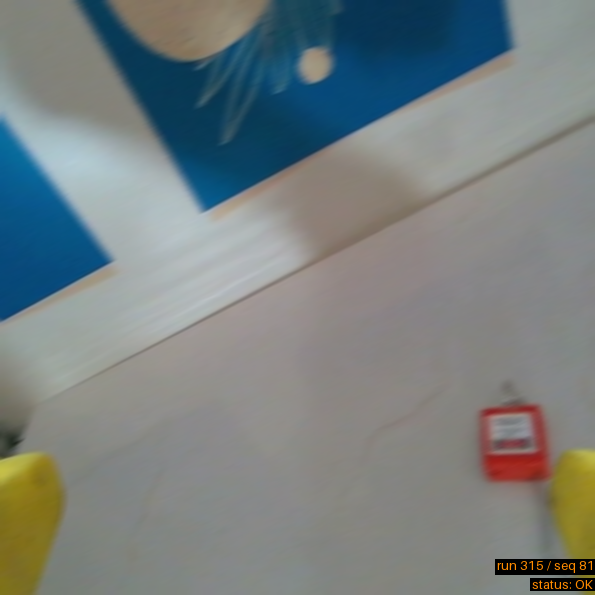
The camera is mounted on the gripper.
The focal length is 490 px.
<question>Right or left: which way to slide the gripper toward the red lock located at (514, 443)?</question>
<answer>right</answer>
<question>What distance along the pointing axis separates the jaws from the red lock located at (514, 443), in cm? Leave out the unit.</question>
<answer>17.3</answer>
